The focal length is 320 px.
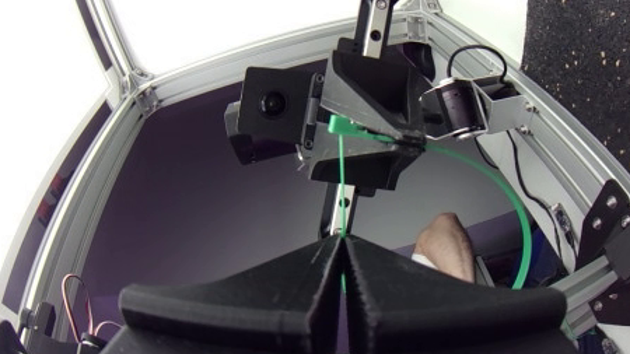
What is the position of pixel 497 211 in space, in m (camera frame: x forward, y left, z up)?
(1.391, -0.900, -0.187)

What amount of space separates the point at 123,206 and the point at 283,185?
1.035 metres

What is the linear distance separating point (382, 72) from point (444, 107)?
0.254 meters

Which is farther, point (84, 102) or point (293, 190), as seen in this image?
point (293, 190)

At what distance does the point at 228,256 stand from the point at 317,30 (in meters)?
1.188

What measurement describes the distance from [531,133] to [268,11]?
0.597m

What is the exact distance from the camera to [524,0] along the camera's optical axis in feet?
1.052

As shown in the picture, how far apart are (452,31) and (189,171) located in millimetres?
1579

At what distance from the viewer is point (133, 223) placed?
1.655 metres

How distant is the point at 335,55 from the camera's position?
153 mm

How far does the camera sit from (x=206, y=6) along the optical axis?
2.050ft

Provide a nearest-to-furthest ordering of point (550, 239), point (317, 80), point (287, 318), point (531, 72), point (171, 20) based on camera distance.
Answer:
point (287, 318) < point (317, 80) < point (531, 72) < point (550, 239) < point (171, 20)

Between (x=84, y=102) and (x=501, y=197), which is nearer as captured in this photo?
(x=84, y=102)

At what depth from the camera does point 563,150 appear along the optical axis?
0.302 metres

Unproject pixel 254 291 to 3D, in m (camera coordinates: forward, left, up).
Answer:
(0.052, 0.011, -0.020)

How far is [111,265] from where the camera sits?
1.577 m

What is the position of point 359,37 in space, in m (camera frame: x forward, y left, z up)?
(0.171, -0.024, 0.081)

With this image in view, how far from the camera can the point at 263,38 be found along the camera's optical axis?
2.279ft

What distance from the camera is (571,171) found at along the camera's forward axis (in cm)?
29.2

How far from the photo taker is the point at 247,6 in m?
0.639

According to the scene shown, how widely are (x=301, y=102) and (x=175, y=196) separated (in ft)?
5.531

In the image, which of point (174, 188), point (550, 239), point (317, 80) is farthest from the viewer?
point (174, 188)

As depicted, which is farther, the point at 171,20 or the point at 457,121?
the point at 171,20
